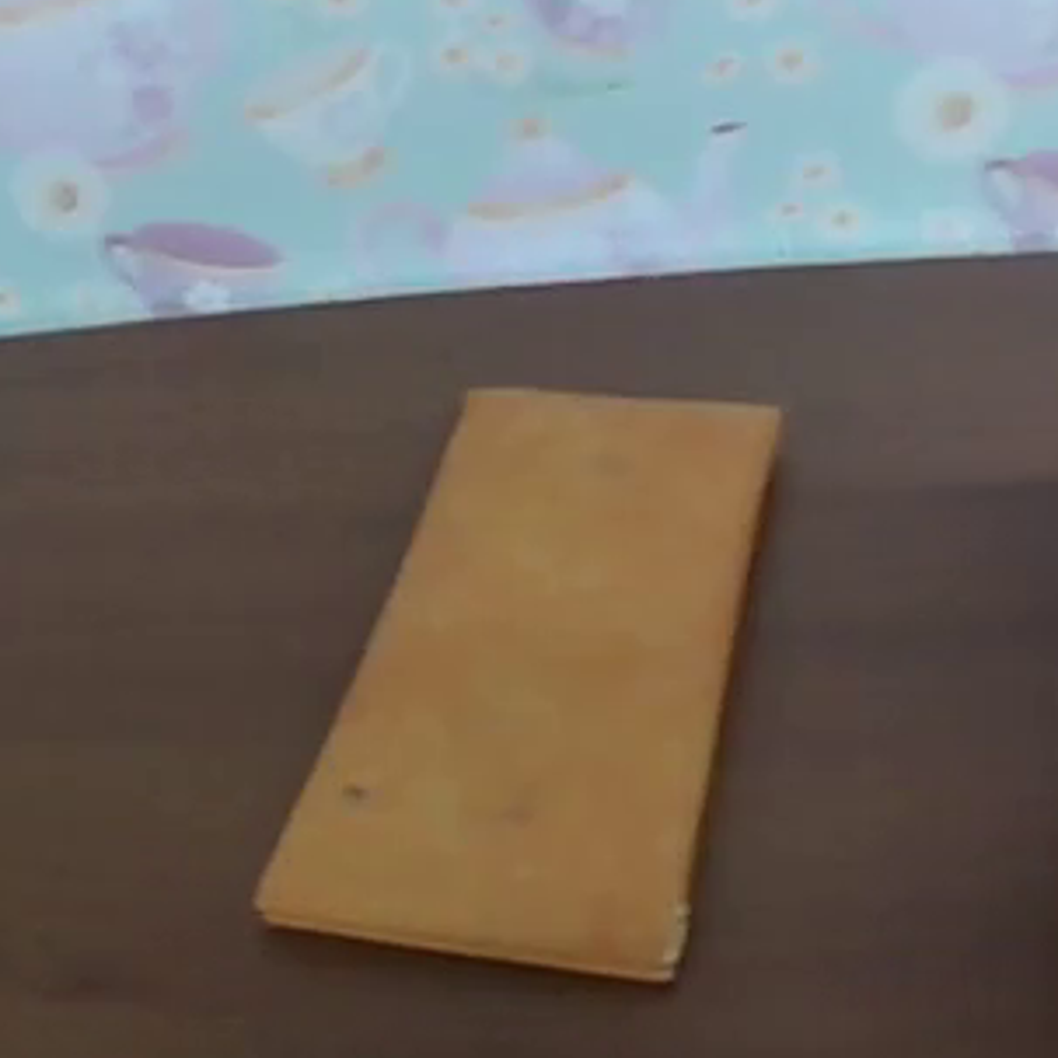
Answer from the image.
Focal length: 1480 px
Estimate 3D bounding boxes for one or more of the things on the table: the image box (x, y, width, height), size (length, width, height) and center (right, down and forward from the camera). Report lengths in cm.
orange folded cloth: [258, 391, 521, 590], [16.1, 8.5, 2.2], [0.7, 2.8, 33.8] cm

